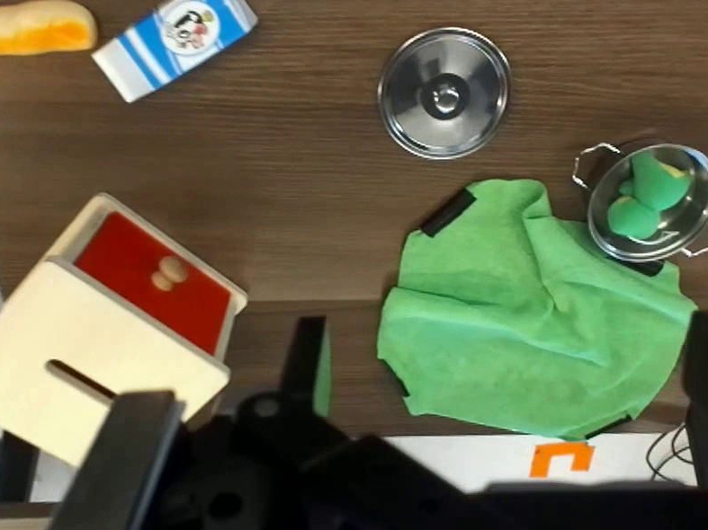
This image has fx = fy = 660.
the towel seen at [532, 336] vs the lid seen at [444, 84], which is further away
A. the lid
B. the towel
B

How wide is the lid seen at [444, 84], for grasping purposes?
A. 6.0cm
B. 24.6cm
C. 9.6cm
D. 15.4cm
C

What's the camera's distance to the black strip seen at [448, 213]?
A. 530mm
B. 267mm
A

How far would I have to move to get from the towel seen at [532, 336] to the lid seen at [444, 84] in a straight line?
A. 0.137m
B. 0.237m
B

